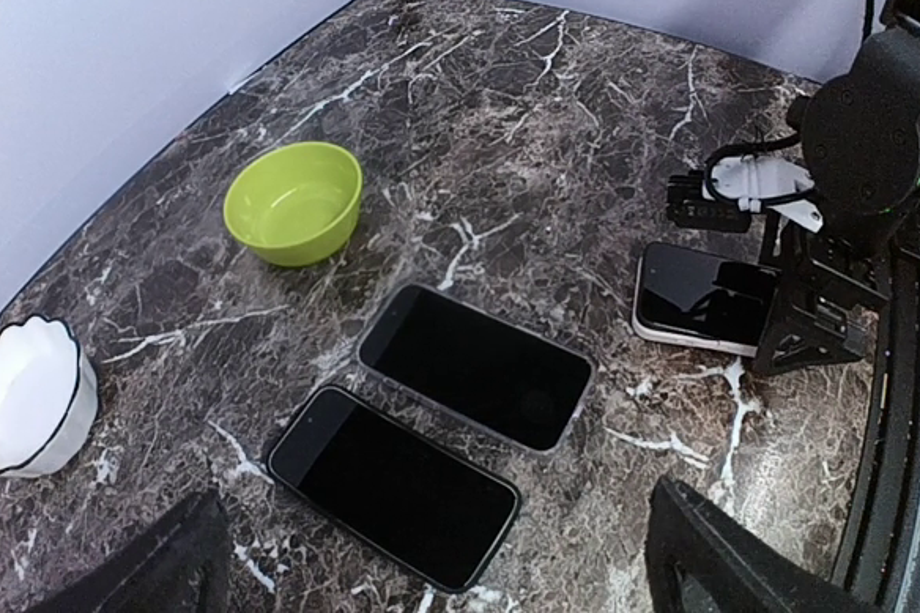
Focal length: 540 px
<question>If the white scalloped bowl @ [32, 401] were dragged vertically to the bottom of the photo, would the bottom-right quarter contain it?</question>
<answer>no</answer>
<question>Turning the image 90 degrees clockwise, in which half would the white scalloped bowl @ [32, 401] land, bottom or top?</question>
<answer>top</answer>
